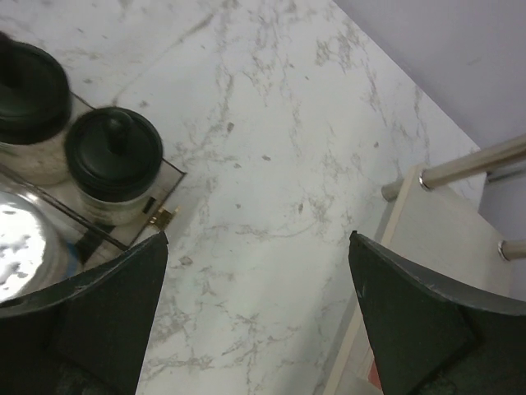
(1) To get my fingers lined up with the black-lidded jar at (113,146), which way and how far do I move sideways? I need it in centimetres. Tell me briefly.
Solution: Around 8.8 centimetres to the left.
(2) Tell me the distance from the camera to the black-lidded jar at (113,146). I need it in centimetres. Tell me briefly.
Solution: 19.6 centimetres from the camera.
